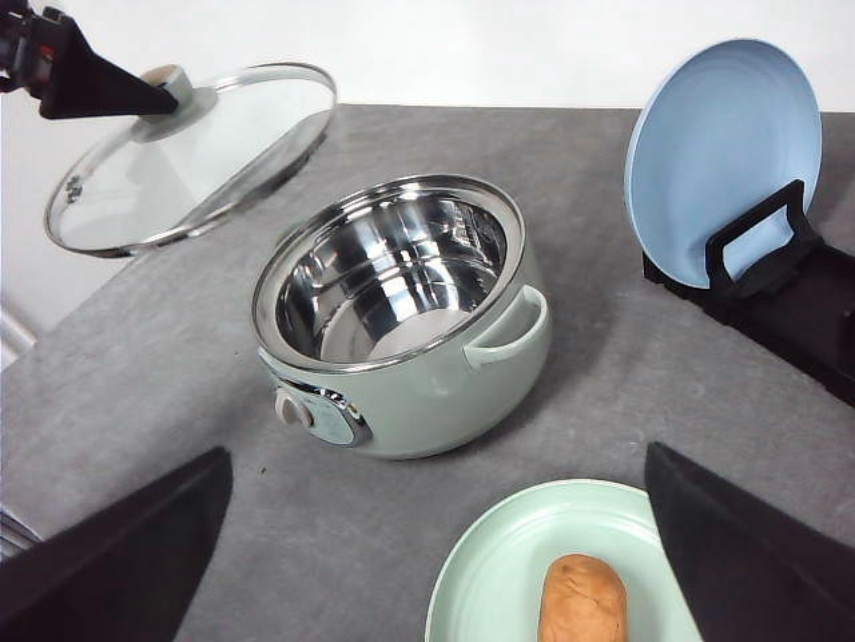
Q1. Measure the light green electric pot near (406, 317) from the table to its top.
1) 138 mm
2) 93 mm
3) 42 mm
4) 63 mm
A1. 1

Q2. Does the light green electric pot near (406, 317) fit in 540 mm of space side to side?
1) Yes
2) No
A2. 1

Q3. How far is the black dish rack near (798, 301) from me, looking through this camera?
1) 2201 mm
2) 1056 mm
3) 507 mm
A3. 3

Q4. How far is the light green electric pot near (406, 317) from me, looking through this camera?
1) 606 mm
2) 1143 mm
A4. 1

